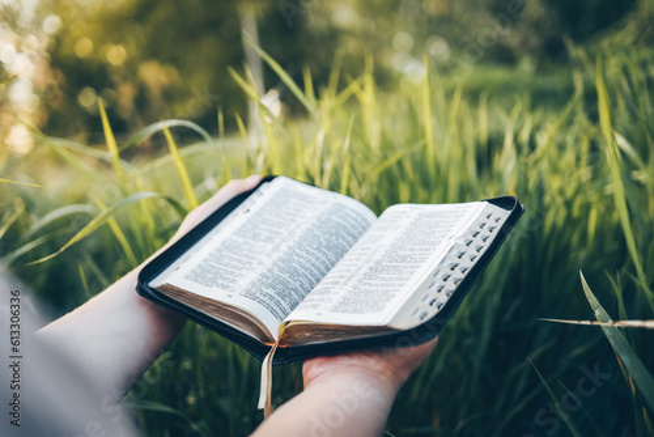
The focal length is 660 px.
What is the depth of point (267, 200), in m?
0.463
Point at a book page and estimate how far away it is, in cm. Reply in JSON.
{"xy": [275, 250], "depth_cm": 42.0}
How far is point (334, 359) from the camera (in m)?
0.353
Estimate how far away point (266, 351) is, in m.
0.381
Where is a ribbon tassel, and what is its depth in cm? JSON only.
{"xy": [267, 382], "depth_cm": 35.9}
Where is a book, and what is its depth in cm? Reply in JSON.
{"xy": [326, 268], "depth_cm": 42.0}
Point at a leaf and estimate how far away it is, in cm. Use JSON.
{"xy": [105, 220], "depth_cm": 45.8}
